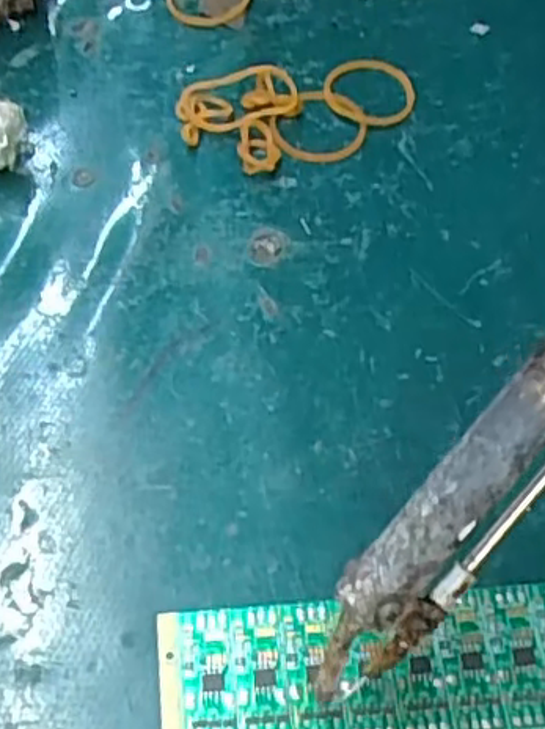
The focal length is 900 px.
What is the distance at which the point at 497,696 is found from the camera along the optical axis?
207mm

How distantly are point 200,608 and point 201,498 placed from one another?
0.096ft

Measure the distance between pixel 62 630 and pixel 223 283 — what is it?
0.110 m

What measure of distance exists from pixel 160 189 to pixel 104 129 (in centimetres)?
3.4

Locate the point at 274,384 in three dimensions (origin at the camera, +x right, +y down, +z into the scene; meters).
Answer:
(0.000, 0.006, 0.250)

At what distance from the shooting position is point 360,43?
1.071 feet

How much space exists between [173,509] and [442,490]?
3.16 inches

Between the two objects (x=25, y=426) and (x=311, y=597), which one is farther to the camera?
(x=25, y=426)

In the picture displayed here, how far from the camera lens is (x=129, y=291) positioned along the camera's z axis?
0.868 feet

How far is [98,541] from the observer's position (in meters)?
0.223

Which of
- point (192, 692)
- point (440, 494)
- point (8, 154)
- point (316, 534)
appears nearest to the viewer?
point (440, 494)

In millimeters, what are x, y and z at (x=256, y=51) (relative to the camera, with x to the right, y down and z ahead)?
(-6, -112, 322)

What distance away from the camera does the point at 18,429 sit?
0.239 m

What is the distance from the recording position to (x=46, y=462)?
0.234 m

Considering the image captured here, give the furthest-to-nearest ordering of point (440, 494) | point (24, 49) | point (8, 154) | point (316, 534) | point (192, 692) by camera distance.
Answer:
1. point (24, 49)
2. point (8, 154)
3. point (316, 534)
4. point (192, 692)
5. point (440, 494)

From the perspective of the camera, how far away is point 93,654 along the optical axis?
0.208 m

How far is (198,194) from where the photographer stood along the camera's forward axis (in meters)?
0.286

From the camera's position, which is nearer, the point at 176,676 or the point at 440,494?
the point at 440,494

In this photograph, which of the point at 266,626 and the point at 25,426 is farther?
the point at 25,426

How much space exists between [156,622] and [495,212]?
16.4 centimetres

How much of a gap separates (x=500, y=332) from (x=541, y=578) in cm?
7.3

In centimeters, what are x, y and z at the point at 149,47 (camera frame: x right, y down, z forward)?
(-4.4, -11.4, 32.1)

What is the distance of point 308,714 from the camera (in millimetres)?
203
